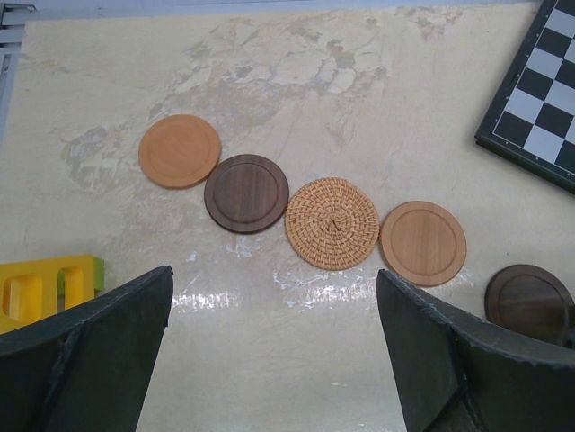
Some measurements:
Question: Depth reading at the yellow block? No need to be exact. Don't use digits.
Answer: Twenty-five centimetres

Question: Depth reading at the rimmed tan disc seen at (424, 245)? No need to be exact. Don't use digits.
Answer: Thirty-six centimetres

Question: Depth reading at the woven disc seen at (332, 220)? No need to be exact. Don't use digits.
Answer: Thirty-six centimetres

Question: Set the gripper width for the woven disc seen at (332, 220): how wide is it? No need to be exact. Don't use digits.
Answer: Ten centimetres

